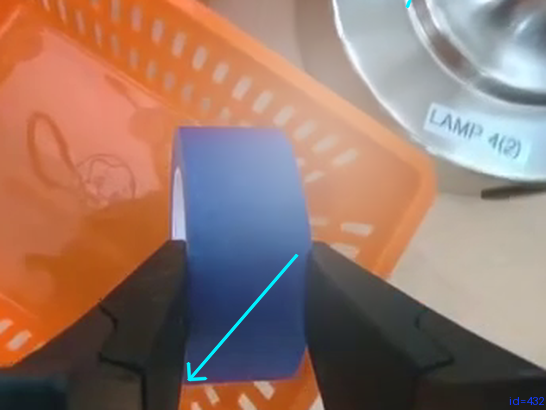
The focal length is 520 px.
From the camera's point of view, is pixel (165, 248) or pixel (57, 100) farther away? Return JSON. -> {"answer": "pixel (57, 100)"}
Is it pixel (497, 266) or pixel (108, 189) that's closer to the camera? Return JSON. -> {"answer": "pixel (108, 189)"}
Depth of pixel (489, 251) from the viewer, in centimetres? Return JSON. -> {"answer_cm": 20.4}
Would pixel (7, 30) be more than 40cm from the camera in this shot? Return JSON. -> {"answer": false}
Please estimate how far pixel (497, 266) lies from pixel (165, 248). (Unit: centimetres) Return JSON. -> {"answer_cm": 14.8}
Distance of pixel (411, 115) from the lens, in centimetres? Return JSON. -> {"answer_cm": 16.2}
